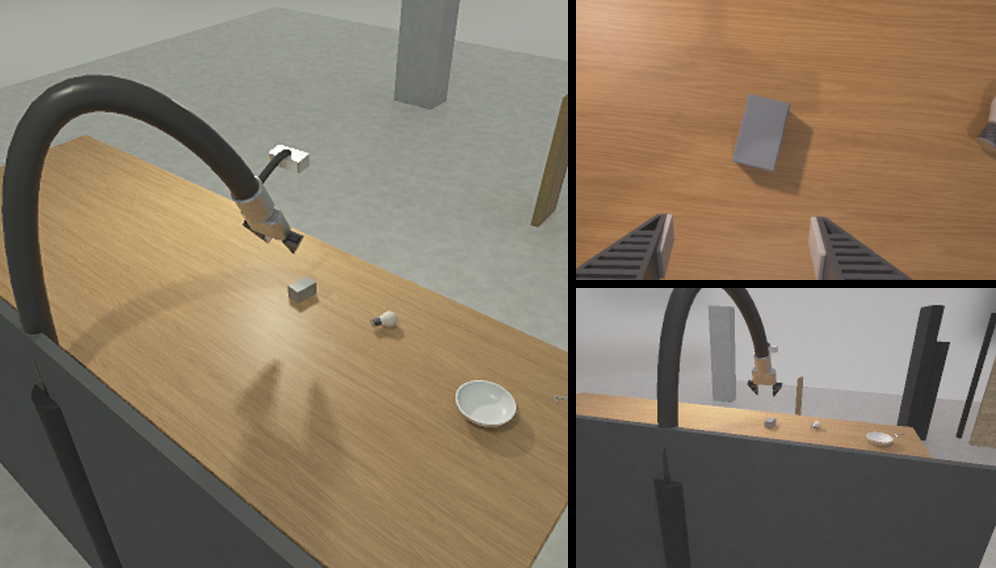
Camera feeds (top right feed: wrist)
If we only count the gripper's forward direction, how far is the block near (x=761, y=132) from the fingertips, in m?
Close to 0.121 m.
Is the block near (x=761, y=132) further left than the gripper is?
Nope
